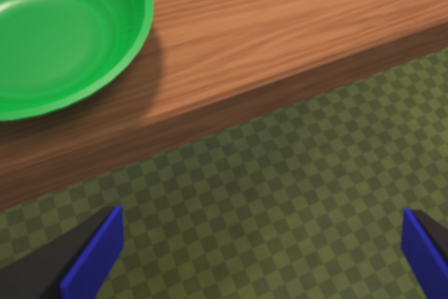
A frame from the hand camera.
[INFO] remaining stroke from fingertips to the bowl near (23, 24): 9 cm.
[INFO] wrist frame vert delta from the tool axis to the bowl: Up 4 cm.
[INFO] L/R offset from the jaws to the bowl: Left 10 cm.
